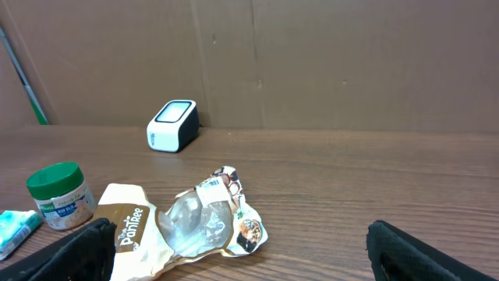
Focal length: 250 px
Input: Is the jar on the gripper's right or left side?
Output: Left
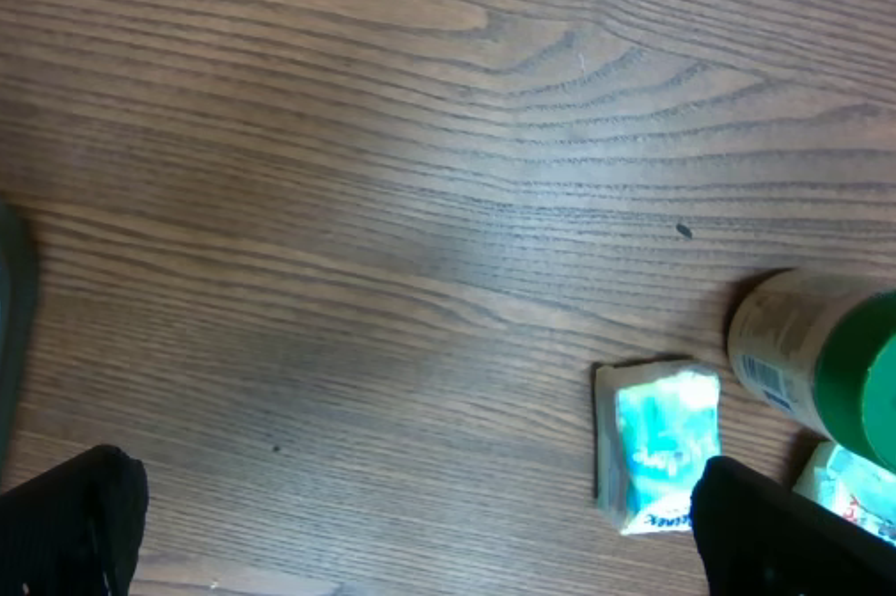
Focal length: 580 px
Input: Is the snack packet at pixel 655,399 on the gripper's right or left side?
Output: Right
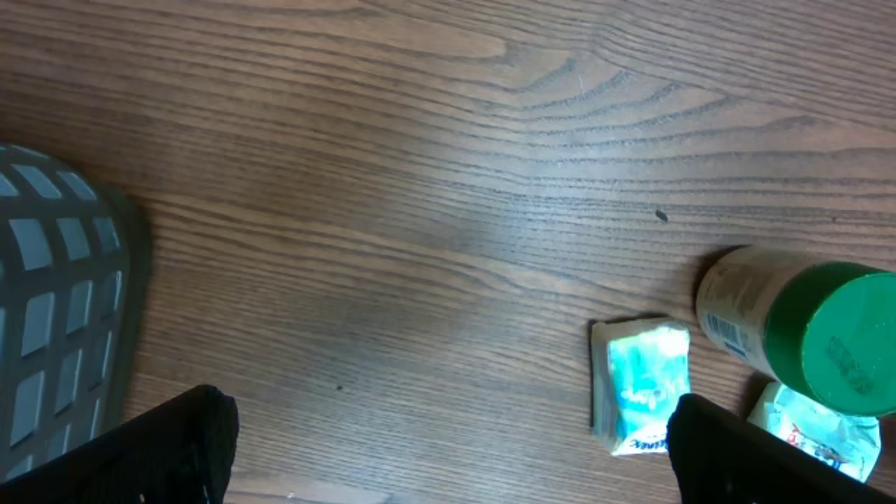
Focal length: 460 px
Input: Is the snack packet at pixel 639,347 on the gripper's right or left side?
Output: Right
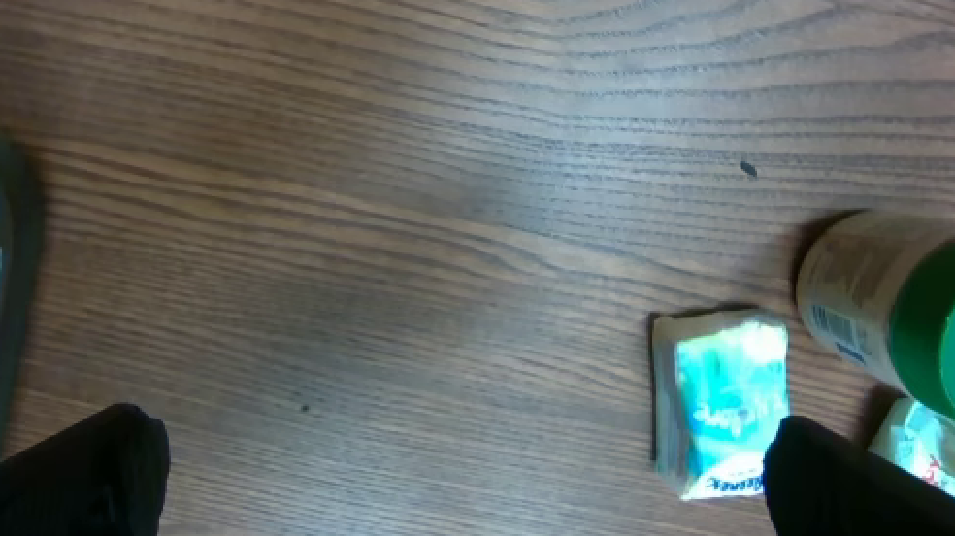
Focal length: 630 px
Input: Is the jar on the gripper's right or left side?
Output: Right
